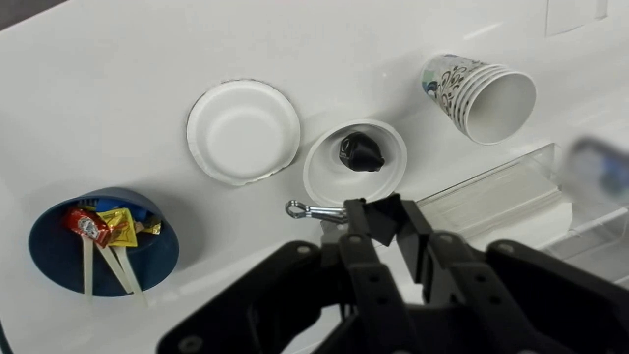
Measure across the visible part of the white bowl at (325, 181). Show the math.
Actual size ≈ 15.6 cm
Edge pixels: (303, 171), (407, 152)
Size in the image = √((407 − 303)² + (171 − 152)²) = 106 px
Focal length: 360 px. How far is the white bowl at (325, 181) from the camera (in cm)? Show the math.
Distance from the camera = focal length × actual size / size in the image = 360 × 15.6 / 106 = 53.0 cm
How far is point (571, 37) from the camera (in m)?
0.525
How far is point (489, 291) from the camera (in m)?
0.092
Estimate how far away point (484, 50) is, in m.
0.507
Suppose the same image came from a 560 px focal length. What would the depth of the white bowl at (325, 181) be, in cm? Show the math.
Distance from the camera = focal length × actual size / size in the image = 560 × 15.6 / 106 = 82.4 cm
